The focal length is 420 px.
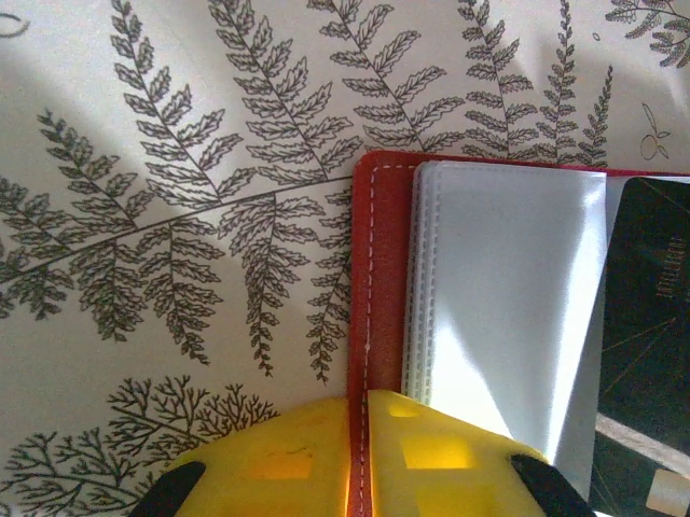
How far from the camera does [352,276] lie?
0.291 ft

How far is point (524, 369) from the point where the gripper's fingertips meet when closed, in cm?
4.2

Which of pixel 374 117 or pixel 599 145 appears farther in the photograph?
pixel 599 145

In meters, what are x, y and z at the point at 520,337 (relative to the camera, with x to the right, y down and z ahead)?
(0.040, 0.018, 0.098)

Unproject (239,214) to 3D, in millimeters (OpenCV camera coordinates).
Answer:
(-20, -8, 78)

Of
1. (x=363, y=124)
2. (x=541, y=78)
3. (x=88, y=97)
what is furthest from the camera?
(x=541, y=78)

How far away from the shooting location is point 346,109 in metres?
0.085

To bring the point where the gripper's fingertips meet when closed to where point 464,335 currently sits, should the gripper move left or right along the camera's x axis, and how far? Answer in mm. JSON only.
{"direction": "right", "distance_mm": 23}

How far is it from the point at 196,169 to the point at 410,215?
0.044 meters

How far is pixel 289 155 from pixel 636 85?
0.112 meters

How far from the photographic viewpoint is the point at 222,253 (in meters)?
0.077

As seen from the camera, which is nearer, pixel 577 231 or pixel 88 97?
pixel 88 97

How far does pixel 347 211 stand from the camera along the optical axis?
8.8cm

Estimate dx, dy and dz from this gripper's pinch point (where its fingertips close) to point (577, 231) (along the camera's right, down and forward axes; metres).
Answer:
(0.053, -0.041, 0.007)

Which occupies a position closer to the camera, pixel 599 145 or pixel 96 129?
pixel 96 129

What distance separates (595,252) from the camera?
10.5 centimetres

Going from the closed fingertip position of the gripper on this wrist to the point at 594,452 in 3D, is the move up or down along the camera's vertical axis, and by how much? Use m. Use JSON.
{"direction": "down", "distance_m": 0.018}

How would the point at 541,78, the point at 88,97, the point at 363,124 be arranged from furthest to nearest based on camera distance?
1. the point at 541,78
2. the point at 363,124
3. the point at 88,97

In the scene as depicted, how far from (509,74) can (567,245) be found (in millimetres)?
44

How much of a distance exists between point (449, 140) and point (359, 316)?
0.148ft

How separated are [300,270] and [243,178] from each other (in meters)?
0.021

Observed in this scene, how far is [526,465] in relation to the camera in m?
0.060

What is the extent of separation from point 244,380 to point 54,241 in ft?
0.133

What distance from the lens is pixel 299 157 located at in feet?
0.268

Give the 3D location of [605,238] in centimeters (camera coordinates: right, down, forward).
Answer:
(6.5, -0.5, 10.5)

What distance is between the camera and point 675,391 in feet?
0.335

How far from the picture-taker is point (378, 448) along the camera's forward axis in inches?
2.64
